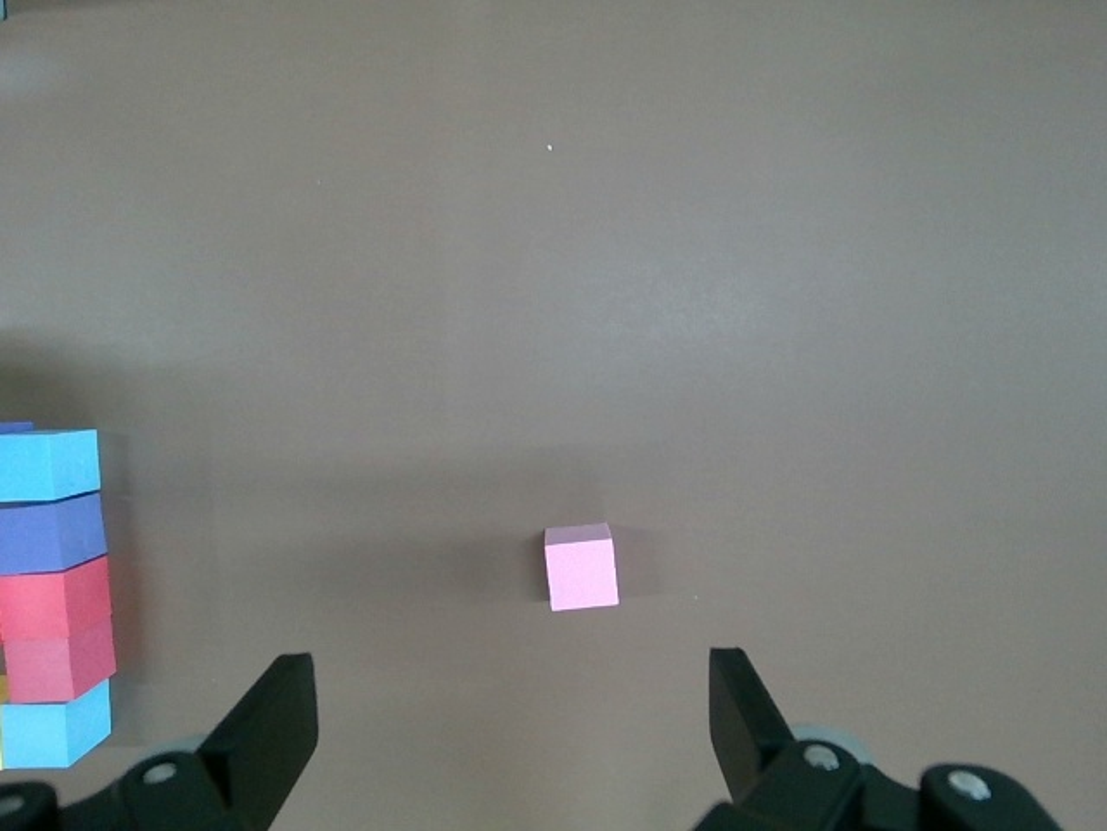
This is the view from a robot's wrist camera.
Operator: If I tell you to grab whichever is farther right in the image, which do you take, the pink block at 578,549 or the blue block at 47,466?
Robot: the pink block
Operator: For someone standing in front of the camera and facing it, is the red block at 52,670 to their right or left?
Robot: right
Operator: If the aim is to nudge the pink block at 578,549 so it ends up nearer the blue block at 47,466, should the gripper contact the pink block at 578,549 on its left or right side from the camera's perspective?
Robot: right
